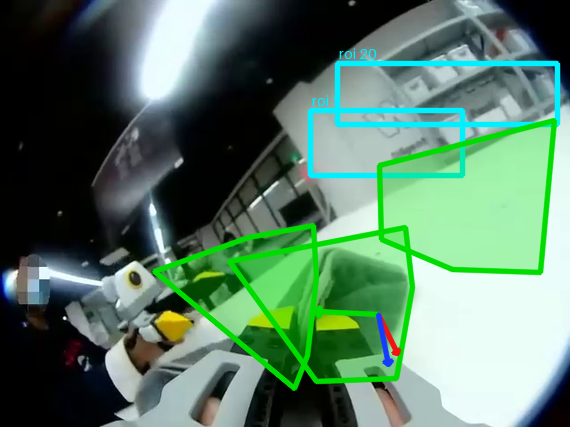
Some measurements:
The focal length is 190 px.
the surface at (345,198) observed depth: 2.6 m.
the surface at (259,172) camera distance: 4.3 m.
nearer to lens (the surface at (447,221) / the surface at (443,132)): The surface at (447,221).
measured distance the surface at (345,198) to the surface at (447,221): 2.4 m.
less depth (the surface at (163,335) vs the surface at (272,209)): The surface at (163,335).
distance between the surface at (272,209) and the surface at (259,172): 0.9 m.
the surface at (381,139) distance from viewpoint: 2.2 m.
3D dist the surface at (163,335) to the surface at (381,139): 2.7 m.
